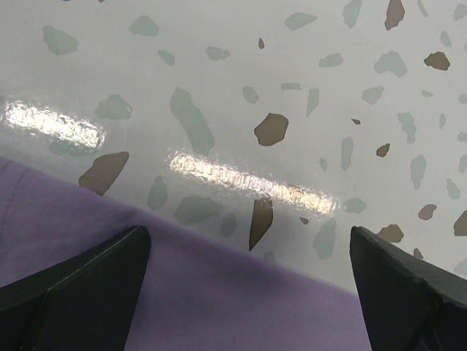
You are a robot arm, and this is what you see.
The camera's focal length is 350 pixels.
How far are the fingers' ends from the cloth at (226, 321)? Measure in cm.
Answer:
Around 4.9 centimeters.
